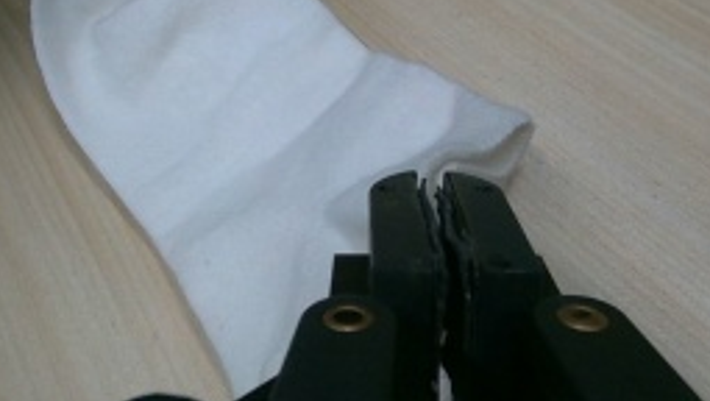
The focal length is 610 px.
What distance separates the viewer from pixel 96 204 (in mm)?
179

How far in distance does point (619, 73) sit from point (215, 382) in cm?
13.2

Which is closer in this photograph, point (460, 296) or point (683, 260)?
point (460, 296)

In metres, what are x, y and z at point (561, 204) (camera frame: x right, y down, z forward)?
(0.052, 0.001, 0.150)

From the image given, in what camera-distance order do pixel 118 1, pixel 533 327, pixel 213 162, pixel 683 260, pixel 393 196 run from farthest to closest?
1. pixel 118 1
2. pixel 213 162
3. pixel 683 260
4. pixel 393 196
5. pixel 533 327

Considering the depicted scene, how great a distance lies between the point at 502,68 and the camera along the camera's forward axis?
0.172m

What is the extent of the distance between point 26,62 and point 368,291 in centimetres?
18.4

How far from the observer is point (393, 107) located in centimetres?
15.3

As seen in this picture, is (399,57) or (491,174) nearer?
(491,174)

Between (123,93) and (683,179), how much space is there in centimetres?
16.1

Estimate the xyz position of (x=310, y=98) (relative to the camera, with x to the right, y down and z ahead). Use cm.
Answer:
(-1.2, -2.9, 17.2)

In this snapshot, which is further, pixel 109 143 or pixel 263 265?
pixel 109 143

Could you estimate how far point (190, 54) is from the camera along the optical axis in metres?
0.186

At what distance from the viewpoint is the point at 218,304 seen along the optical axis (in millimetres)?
142

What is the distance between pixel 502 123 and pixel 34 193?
0.141 m

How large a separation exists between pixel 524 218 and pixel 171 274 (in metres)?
0.093

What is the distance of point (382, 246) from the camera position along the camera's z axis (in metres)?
0.082

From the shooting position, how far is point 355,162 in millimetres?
146

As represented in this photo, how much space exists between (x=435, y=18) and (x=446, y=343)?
126 millimetres

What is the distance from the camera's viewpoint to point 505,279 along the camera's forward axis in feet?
0.242

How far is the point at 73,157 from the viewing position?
18.9cm

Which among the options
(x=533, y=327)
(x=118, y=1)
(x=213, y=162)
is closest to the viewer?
(x=533, y=327)

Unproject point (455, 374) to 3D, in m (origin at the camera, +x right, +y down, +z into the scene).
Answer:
(0.014, 0.023, 0.082)
